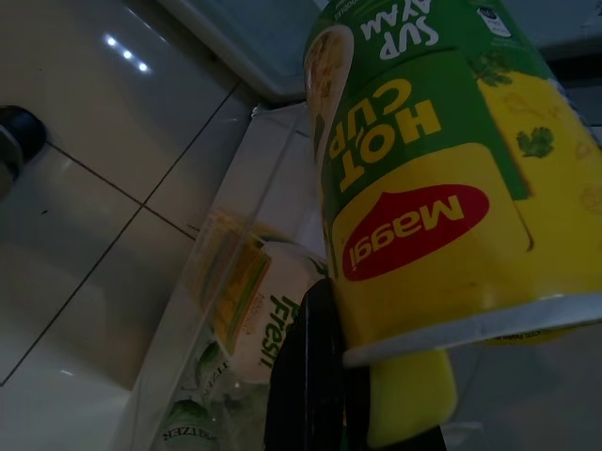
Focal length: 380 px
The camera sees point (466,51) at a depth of 8.2 cm.
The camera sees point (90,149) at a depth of 54.2 cm.
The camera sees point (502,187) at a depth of 6.5 cm.
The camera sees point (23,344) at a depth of 53.1 cm.
